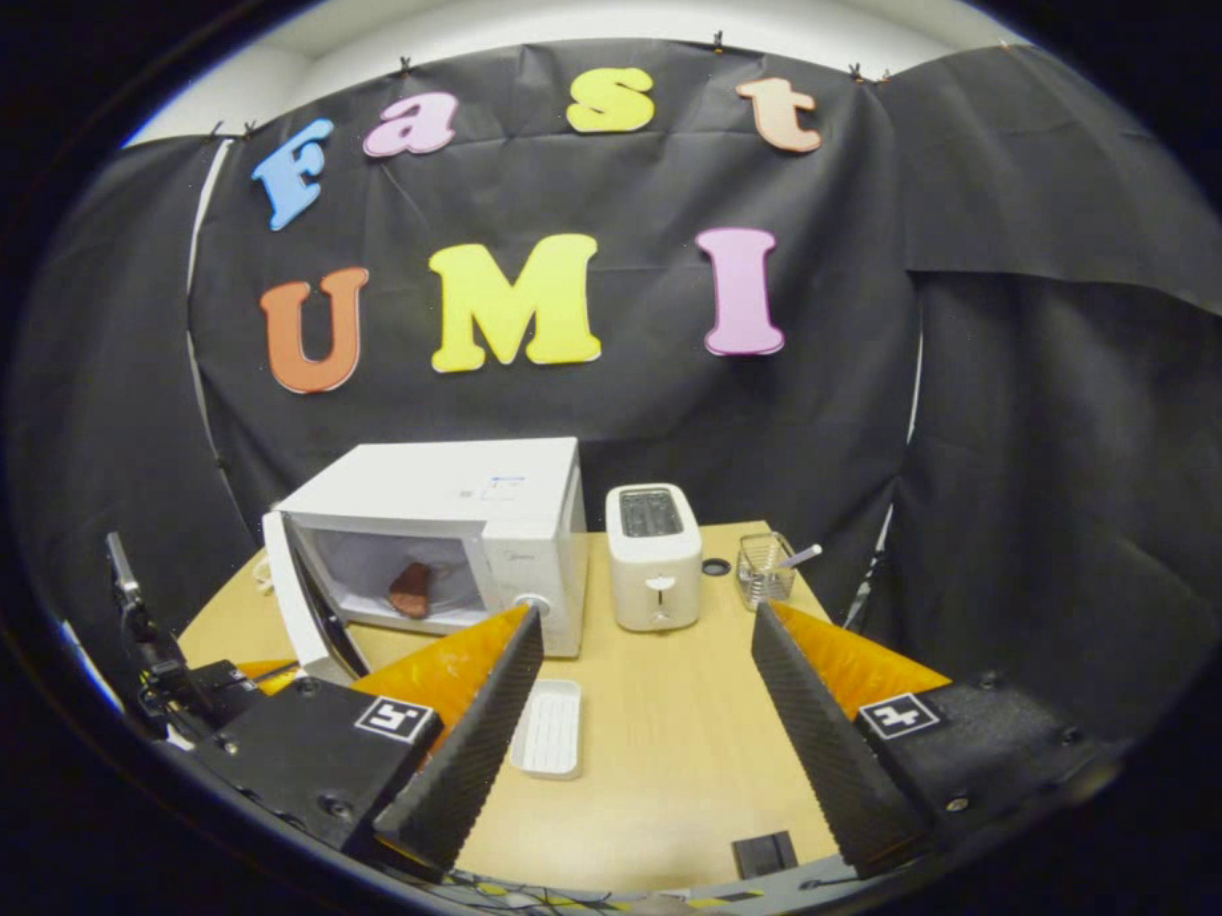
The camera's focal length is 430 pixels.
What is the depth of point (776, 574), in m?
0.60
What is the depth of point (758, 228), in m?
0.76
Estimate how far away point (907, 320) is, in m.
0.78
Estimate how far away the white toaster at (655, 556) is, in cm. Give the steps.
True size ≈ 11.8 cm
Opposite edges: (611, 560), (700, 553)
Size in pixels = √((700 - 611)² + (560 - 553)²) = 89 px
Distance = focal length × true size / size in pixels = 430 × 11.8 / 89 = 57.0 cm
